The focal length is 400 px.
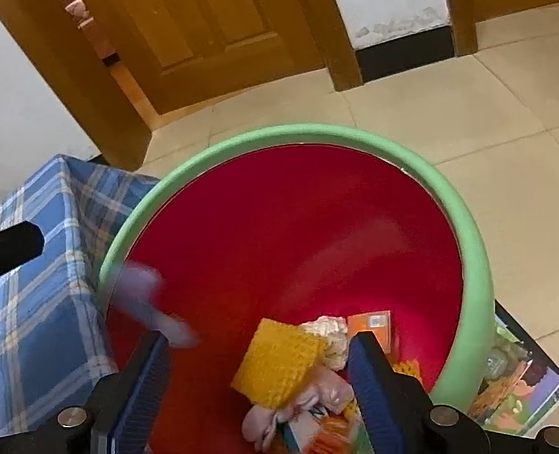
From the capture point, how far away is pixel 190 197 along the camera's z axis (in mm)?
287

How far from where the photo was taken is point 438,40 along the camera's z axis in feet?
3.770

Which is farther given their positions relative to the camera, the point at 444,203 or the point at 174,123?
the point at 174,123

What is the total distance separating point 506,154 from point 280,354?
2.732 ft

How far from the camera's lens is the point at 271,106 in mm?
1387

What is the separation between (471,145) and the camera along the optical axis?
0.925 metres

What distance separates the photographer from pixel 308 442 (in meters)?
0.313

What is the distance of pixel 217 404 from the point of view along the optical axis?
0.317 m

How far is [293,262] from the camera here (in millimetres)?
347

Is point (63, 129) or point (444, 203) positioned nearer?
point (444, 203)

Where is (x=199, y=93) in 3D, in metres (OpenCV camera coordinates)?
(-0.332, -0.563, 1.585)

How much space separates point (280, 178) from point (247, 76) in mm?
1344

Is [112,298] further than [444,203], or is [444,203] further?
[112,298]

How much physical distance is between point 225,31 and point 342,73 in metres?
0.488

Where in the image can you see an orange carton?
(371, 321)

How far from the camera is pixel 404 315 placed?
36.6cm

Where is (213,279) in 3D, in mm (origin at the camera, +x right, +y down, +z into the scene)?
(-55, 44, 327)

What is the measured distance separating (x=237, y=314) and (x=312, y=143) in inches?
6.96
